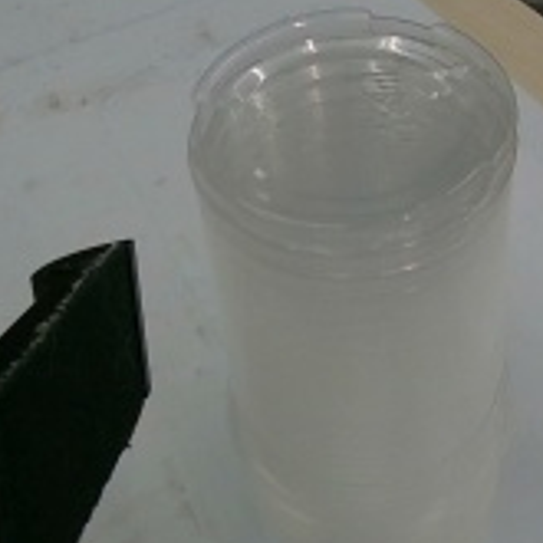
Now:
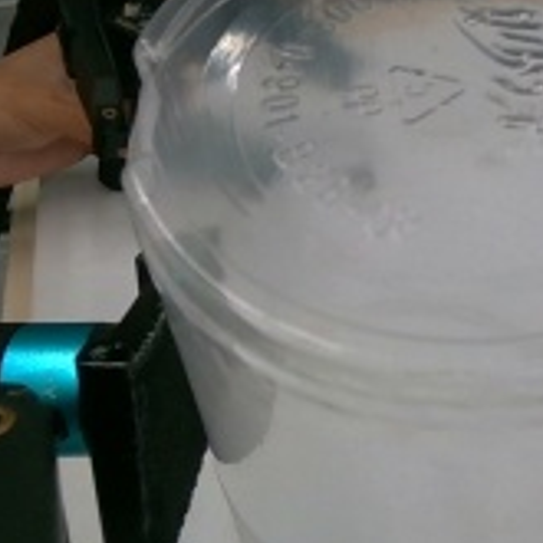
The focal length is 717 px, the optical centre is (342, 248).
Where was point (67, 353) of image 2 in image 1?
on the gripper
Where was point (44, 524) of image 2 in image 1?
on the gripper
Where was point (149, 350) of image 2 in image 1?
on the gripper
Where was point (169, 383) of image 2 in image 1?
on the gripper
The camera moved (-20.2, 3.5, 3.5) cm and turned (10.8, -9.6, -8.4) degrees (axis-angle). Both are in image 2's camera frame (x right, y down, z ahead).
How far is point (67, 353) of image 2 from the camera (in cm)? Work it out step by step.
Match in image 1: it moves with the camera, so can't triangulate
Depth by eye ≈ 8.0 cm
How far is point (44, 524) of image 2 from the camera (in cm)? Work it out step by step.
Match in image 1: it moves with the camera, so can't triangulate
Depth by eye ≈ 5.5 cm
